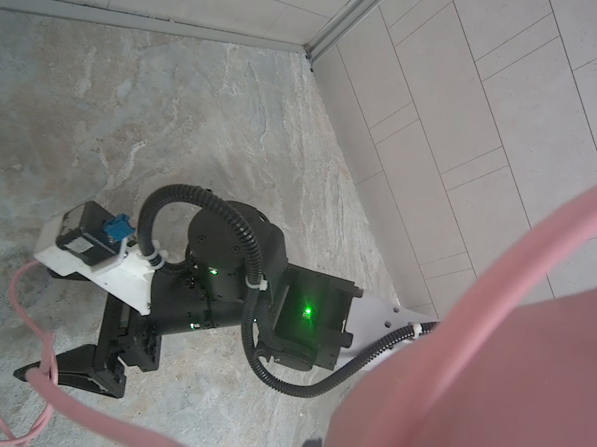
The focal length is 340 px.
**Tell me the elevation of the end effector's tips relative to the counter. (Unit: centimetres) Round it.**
37

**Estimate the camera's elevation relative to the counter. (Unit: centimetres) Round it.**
45

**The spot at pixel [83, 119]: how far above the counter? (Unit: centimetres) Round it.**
0

